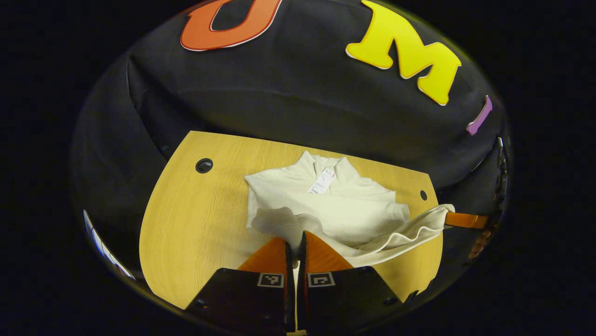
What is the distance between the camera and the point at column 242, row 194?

approx. 13.3 inches

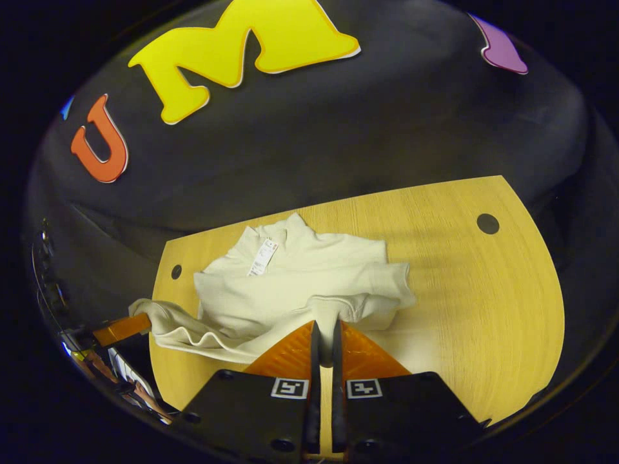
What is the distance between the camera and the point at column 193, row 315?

approx. 17.3 inches

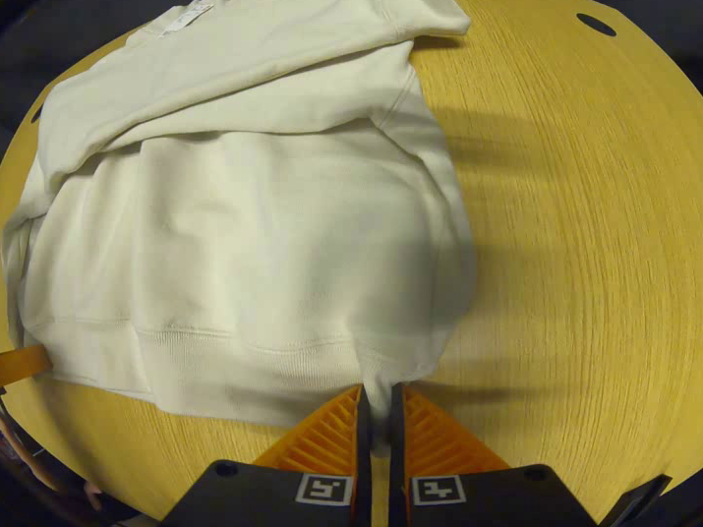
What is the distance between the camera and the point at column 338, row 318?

approx. 5.3 inches

